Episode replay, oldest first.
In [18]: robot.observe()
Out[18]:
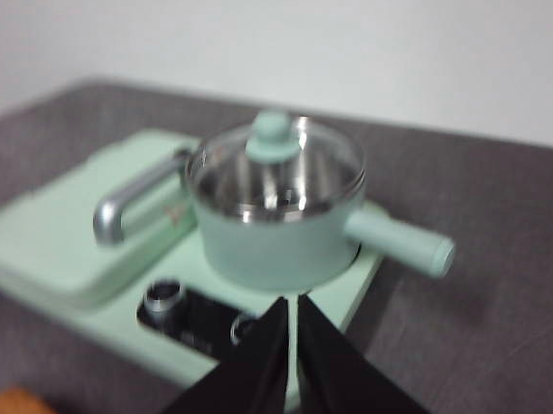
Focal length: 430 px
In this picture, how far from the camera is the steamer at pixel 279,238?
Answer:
About 33.5 centimetres
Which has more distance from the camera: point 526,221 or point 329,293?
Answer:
Point 526,221
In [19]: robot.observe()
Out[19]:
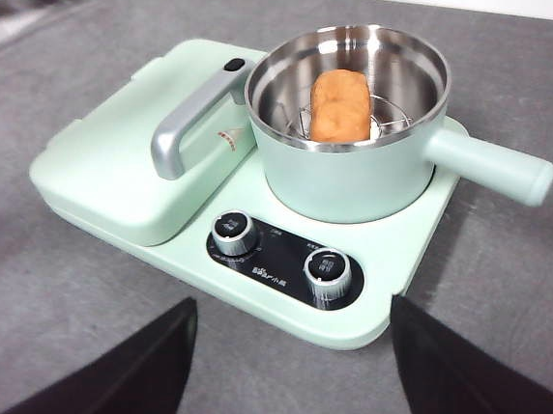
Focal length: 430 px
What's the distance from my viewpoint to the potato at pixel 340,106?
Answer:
About 32.0 centimetres
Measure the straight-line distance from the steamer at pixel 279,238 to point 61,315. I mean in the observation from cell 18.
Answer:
About 20.4 centimetres
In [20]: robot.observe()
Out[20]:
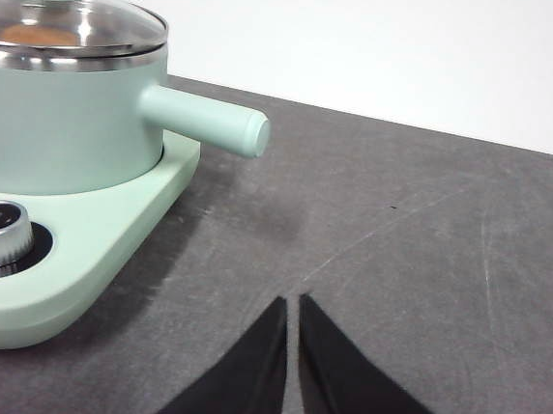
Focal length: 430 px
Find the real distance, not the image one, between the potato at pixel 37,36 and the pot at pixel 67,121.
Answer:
About 4.8 centimetres
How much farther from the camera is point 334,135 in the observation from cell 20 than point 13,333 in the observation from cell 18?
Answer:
18.3 centimetres
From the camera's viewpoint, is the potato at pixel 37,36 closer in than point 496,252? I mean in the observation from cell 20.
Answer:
Yes
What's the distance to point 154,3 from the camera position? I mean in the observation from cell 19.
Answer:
About 83.5 centimetres
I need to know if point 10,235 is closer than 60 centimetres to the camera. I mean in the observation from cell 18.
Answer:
Yes
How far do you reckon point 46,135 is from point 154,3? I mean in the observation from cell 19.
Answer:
About 38.3 centimetres
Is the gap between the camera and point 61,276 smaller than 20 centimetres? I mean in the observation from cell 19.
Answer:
No
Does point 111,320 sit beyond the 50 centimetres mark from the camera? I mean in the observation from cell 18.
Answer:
No
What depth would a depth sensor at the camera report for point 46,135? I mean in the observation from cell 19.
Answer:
About 59.8 centimetres
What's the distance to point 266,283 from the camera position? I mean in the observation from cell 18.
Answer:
About 36.9 centimetres
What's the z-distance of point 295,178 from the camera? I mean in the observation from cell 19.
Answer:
About 33.3 centimetres
